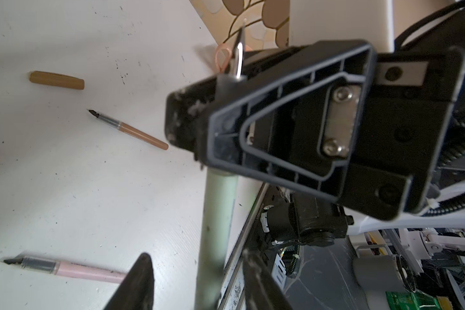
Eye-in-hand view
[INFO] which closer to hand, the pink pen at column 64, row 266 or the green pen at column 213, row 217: the green pen
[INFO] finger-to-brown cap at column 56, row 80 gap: 28 centimeters
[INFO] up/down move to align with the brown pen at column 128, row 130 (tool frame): down 4 centimeters
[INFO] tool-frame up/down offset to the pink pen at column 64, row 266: down 11 centimeters
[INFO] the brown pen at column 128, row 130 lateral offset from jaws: left 10 centimeters
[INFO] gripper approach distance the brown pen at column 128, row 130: 23 centimeters
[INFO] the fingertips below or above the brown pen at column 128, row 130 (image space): below
